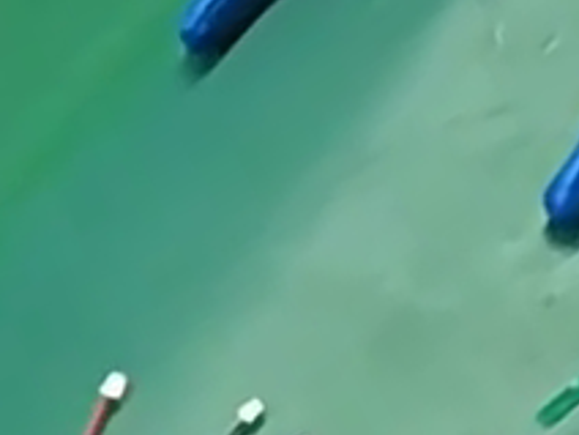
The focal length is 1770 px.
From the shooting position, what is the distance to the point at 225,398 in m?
0.36

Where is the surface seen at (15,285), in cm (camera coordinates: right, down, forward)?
(-5.8, 1.4, 38.4)

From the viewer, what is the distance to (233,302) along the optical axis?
37.1cm

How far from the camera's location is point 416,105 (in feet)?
1.30

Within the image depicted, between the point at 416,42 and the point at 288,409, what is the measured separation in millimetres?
99

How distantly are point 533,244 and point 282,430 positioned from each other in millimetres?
67

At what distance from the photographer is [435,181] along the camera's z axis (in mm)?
385

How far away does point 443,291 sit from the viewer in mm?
368

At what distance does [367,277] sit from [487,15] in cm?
7.7

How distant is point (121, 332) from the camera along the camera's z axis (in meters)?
0.37

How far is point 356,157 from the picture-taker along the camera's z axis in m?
0.39

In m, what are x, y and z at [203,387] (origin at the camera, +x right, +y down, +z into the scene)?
(-0.017, 0.034, 0.360)

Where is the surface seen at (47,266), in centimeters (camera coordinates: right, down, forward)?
(-5.1, 1.0, 38.4)

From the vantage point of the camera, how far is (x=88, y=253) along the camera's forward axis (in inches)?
15.11

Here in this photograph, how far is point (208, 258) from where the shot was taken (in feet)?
1.24
